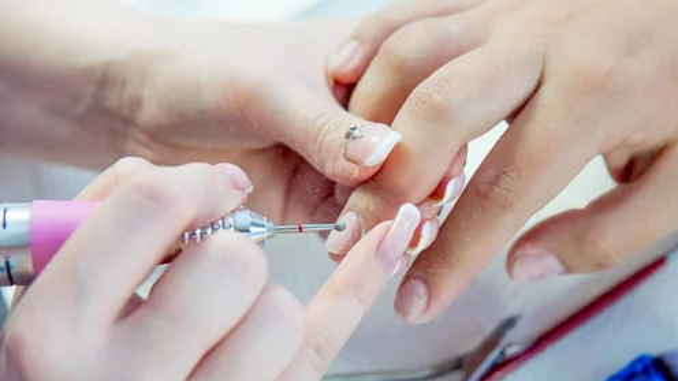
the metal drill bit located at 302,228 to the spot at pixel 472,25 straight line = 12.8 centimetres
the spot at pixel 540,152 to the spot at pixel 261,198 straight line = 10.6 centimetres
camera distance the spot at pixel 540,152 minus the metal drill bit located at 302,228 = 5.9 centimetres
the spot at pixel 261,198 depth (from camera) = 43.4 centimetres
the spot at pixel 472,25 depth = 42.6 centimetres
camera range to the spot at pixel 537,89 = 40.6 centimetres
